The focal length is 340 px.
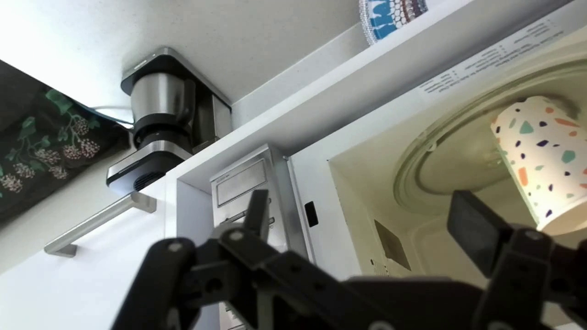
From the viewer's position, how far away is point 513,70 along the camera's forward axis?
1.000 feet

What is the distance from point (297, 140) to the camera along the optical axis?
1.266 ft

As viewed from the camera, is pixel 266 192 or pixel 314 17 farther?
pixel 314 17

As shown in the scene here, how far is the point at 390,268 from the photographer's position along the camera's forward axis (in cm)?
37.5

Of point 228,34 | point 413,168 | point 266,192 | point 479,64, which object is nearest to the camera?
point 266,192

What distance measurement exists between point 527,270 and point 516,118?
0.956 feet

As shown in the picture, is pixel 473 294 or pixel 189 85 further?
pixel 189 85

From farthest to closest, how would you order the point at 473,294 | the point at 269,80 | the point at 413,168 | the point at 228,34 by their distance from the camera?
the point at 269,80 → the point at 228,34 → the point at 413,168 → the point at 473,294

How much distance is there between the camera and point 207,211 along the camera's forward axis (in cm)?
42.4

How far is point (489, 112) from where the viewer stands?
0.340 meters

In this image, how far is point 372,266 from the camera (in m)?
0.320

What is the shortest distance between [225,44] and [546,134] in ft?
2.423

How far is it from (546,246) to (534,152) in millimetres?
238

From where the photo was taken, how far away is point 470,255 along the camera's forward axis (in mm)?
142

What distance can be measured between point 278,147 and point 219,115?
57.8 centimetres

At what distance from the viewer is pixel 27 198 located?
1.318 metres

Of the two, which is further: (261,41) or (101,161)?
(101,161)

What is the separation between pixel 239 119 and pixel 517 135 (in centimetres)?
75.2

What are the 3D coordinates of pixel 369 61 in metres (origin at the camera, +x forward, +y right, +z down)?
(0.326, 0.071, -0.102)

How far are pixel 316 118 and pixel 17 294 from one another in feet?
1.696

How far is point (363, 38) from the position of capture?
0.854m

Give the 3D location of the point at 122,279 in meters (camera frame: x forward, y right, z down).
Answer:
(0.392, -0.203, 0.133)

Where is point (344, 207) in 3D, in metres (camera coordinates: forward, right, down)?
(0.333, 0.048, 0.041)
